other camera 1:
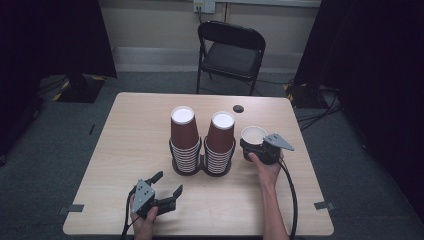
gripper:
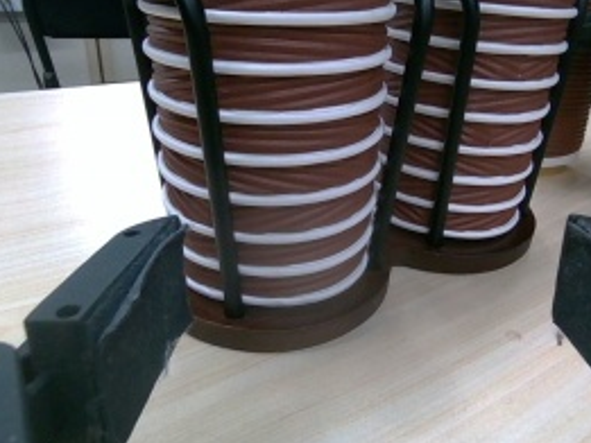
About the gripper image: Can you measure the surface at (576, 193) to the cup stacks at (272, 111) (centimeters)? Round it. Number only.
26
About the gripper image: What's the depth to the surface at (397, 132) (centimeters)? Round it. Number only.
18
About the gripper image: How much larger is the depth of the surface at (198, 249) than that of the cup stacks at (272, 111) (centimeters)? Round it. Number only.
3
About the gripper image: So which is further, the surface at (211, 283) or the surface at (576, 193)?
surface at (576, 193)
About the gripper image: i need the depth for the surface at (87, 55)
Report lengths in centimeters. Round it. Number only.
147
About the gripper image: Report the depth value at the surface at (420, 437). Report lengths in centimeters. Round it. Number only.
15
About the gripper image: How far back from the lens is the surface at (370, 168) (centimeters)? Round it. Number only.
18
